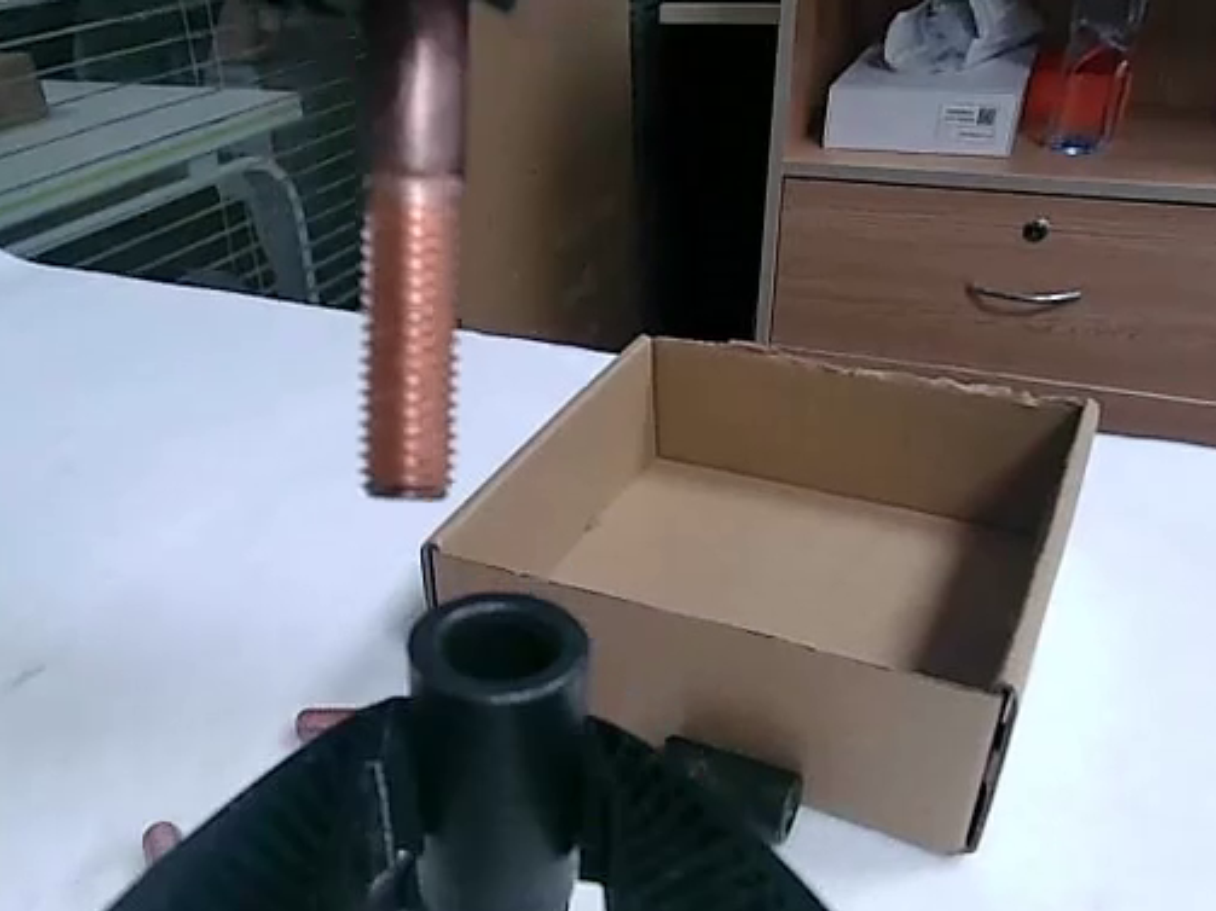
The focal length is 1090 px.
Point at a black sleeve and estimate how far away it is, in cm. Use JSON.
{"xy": [501, 759], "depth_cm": 12.1}
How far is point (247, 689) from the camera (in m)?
0.326
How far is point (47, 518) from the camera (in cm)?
41.4
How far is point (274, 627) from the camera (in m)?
0.351
